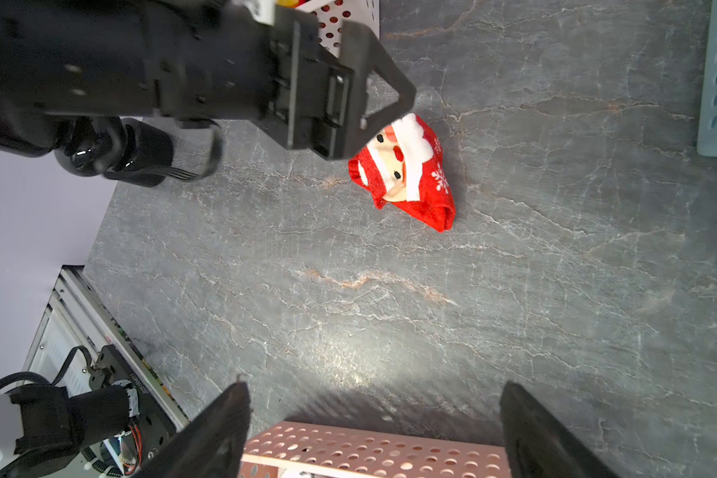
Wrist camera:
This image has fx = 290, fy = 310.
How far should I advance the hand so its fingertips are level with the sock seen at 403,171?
20.0cm forward.
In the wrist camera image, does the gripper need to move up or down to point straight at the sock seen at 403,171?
Go up to aim at the sock seen at 403,171.
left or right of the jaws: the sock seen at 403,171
Should be right.
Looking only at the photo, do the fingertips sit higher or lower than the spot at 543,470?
The fingertips are higher in the photo.
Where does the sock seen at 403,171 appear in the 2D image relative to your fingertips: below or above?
The sock seen at 403,171 appears above the fingertips in the 2D image.
